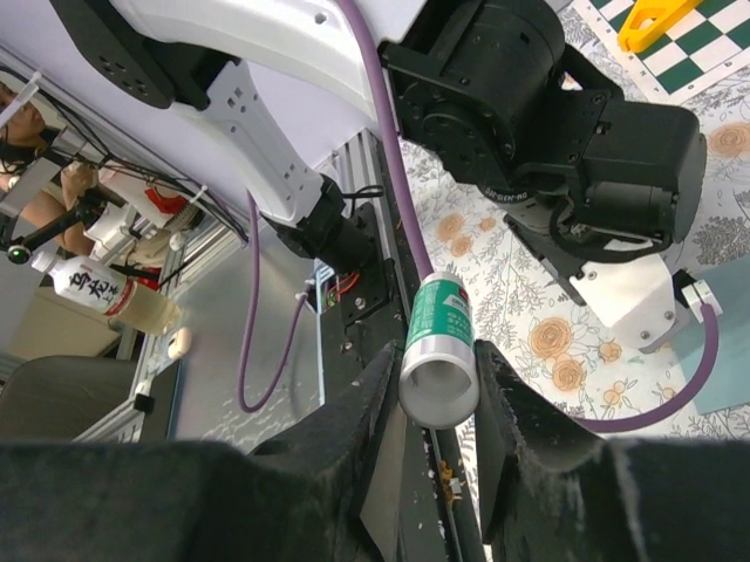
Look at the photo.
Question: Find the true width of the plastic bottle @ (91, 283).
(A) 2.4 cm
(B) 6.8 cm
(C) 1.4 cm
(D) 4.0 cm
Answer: (B) 6.8 cm

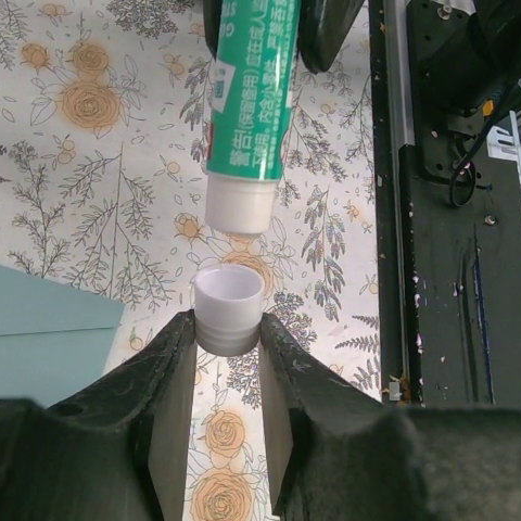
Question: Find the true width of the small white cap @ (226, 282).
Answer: 1.9 cm.

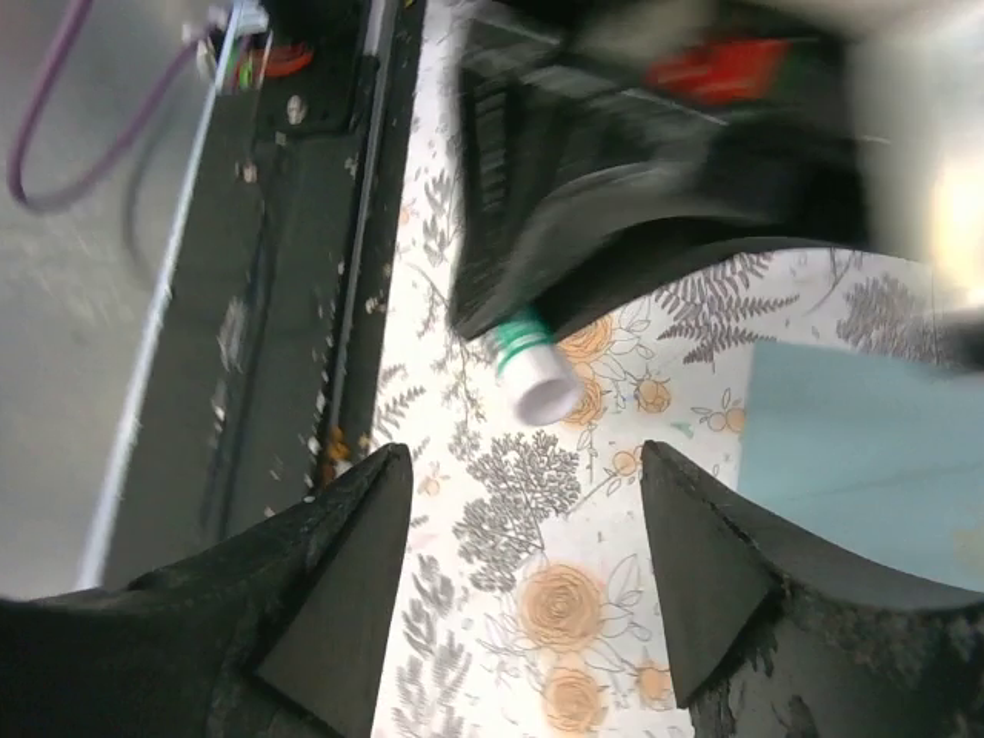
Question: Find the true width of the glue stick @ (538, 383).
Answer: 1.8 cm.

